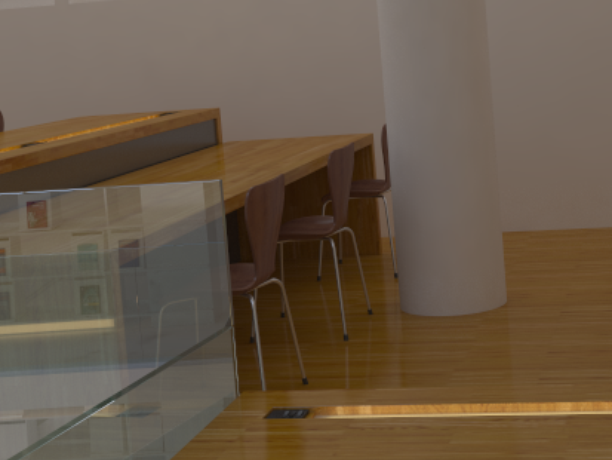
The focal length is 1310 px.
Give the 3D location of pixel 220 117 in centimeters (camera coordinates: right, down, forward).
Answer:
(-43, -56, 664)

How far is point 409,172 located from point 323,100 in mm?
2057

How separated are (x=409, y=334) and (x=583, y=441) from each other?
6.80 feet

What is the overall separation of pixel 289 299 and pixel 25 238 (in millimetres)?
2310

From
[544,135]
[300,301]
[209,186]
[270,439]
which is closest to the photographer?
[270,439]

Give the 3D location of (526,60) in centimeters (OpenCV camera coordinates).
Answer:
(115, -88, 672)

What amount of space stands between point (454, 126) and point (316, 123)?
216cm

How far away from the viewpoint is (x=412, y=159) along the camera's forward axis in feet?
16.6

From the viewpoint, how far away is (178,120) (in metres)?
6.09

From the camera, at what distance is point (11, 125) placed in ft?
24.8

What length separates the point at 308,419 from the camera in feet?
10.3

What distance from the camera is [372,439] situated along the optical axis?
2.94 meters

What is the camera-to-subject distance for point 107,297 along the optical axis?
11.4ft

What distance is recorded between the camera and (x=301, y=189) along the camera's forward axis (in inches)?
260

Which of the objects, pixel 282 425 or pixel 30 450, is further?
pixel 282 425

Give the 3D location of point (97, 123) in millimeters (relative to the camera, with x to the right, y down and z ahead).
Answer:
(-954, -489, 6086)

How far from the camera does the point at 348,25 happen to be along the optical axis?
22.8 feet

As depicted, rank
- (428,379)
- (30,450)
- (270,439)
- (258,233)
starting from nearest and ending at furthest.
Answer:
1. (30,450)
2. (270,439)
3. (258,233)
4. (428,379)

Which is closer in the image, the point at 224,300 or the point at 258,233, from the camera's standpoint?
the point at 224,300

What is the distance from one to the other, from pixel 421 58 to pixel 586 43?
6.46ft

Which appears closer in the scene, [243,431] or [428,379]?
[243,431]

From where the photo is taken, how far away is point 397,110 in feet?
16.6

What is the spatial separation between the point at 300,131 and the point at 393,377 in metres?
3.00
